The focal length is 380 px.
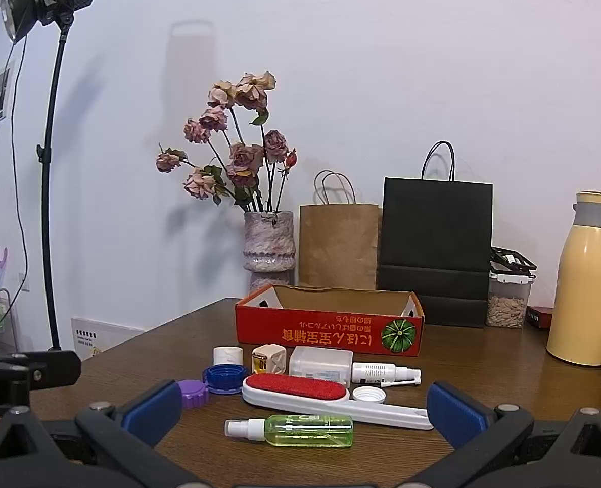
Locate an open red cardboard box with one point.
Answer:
(330,332)

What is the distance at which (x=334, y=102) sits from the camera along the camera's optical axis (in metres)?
0.956

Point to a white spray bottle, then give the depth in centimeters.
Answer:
[381, 373], 47.9 centimeters

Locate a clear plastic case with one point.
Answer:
[321, 363]

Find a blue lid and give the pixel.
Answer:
(224, 378)

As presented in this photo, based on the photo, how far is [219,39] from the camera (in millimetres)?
1046

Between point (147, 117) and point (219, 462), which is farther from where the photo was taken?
point (147, 117)

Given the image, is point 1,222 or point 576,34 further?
point 1,222

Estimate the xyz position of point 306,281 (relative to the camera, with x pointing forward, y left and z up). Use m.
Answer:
(0.953, -0.014, -0.096)

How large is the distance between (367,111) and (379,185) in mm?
199

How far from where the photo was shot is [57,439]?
0.219ft

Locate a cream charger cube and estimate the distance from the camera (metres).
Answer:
(270,358), 0.498 metres

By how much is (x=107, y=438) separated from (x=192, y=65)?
4.024ft

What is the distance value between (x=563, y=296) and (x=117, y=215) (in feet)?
4.263

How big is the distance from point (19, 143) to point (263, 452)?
5.991 feet

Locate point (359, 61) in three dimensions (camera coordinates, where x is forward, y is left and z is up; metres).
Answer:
(0.928, -0.156, 0.499)

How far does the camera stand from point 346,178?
960mm

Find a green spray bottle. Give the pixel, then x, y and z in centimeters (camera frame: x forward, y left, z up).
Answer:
[300,430], at (33.0, 0.0, -17.9)

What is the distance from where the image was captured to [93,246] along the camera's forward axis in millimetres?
1246

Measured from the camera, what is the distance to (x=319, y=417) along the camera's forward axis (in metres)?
0.342

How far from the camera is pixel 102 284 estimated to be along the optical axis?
1.244 meters

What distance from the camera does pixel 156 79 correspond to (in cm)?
112.2

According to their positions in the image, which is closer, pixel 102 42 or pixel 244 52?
pixel 244 52
